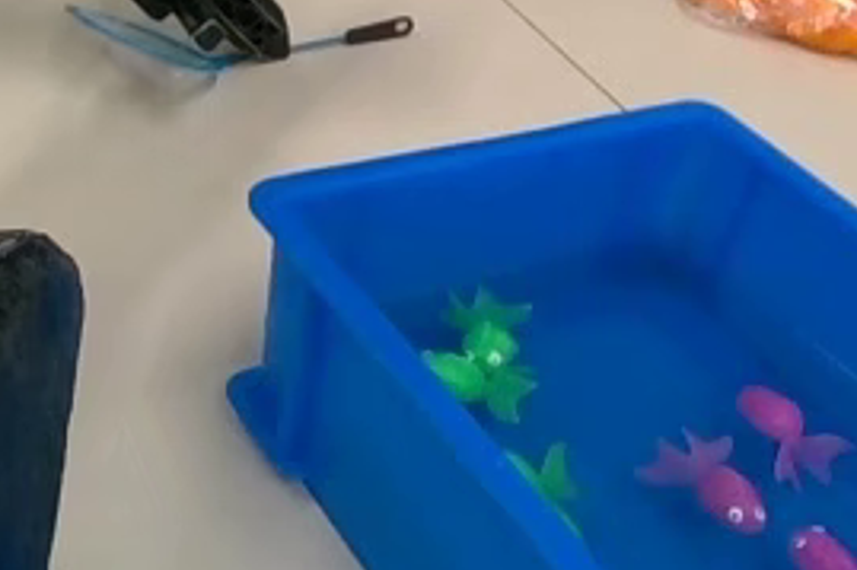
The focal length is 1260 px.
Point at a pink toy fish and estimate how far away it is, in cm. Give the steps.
Pixel: (724, 491)
Opposite edges: (662, 446), (765, 503)
Span in pixels = √((765 - 662)² + (503 - 446)²) = 118 px
True span ≈ 3.4 cm
Depth = focal length × true span / span in pixels = 1260 × 3.4 / 118 = 36.3 cm
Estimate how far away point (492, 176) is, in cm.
39.6
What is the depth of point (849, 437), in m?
0.395
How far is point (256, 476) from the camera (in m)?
0.354
